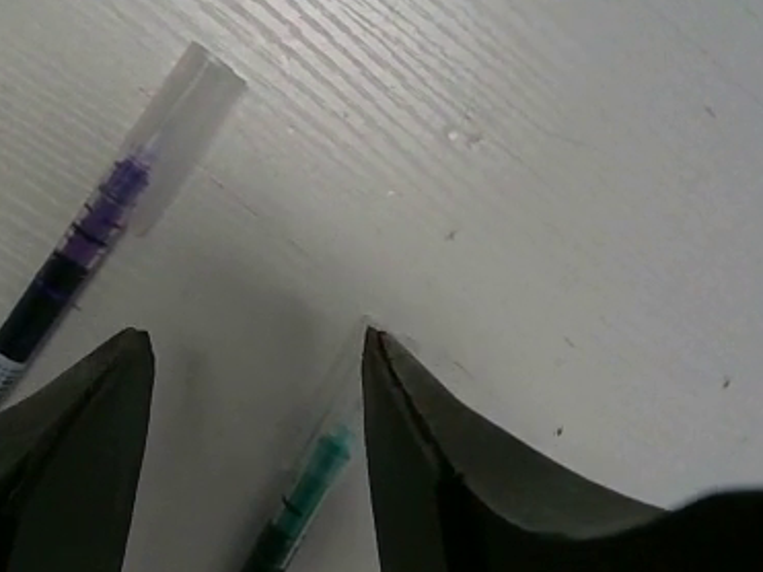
You're trying to reach the purple pen. Move left or right?
=> left
From this vantage point, how far off is the purple pen?
=> 18.6 centimeters
